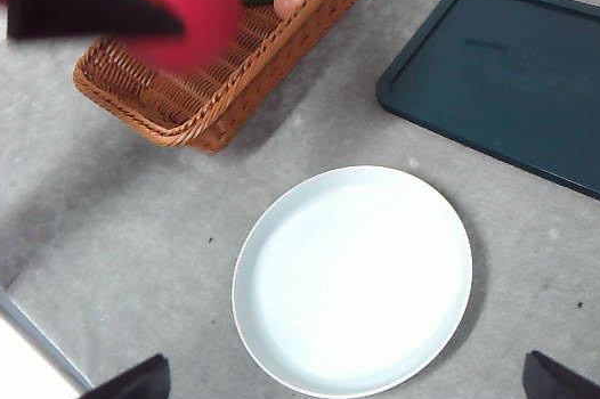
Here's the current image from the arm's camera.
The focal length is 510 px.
**For a two-finger grasp, how wide is the pale round plate at pixel (x=354, y=270)? Roughly is fine. Write numbers in words.**
Eighteen centimetres

**When you look at this photo, can you tell me which of the two, the red tomato at pixel (x=204, y=1) or the dark tray at pixel (x=582, y=94), is positioned farther away from the camera that took it?**
The dark tray

**How far from the red tomato at pixel (x=204, y=1) is the dark tray at pixel (x=582, y=94)? Roughly is fine. Write numbers in words.**
Thirty centimetres

